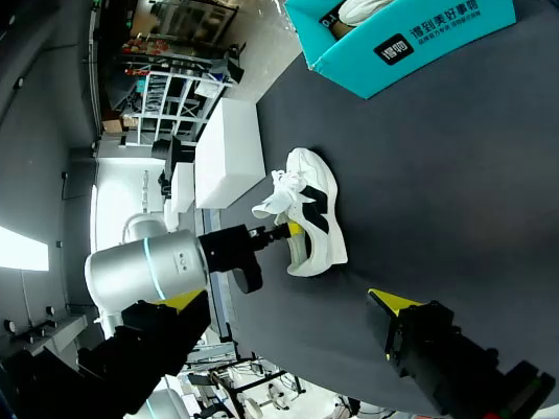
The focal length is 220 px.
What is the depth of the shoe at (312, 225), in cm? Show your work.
True size ≈ 23.2 cm
Edges: (279, 170), (335, 264)
Size in the image = √((335 - 279)² + (264 - 170)²) = 109 px
Depth = focal length × true size / size in the image = 220 × 23.2 / 109 = 46.8 cm
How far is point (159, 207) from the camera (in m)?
3.88
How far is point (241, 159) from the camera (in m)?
0.65
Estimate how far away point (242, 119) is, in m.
0.70
